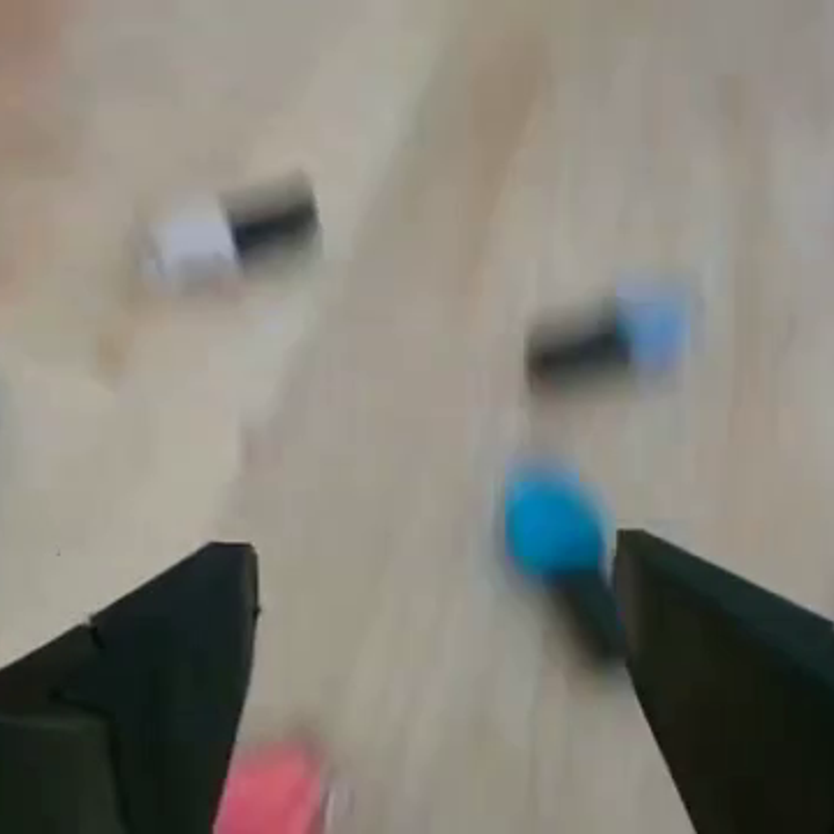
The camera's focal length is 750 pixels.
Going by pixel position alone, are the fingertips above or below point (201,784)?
The fingertips appear above point (201,784) in the image.
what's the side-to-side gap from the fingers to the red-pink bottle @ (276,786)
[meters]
I'd say 0.031 m left.
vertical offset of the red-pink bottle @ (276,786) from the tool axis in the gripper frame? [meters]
It's 0.085 m down in the gripper's frame.
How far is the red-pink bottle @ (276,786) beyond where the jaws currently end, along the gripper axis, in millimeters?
Roughly 39 mm.
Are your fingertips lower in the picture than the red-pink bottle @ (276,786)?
No.
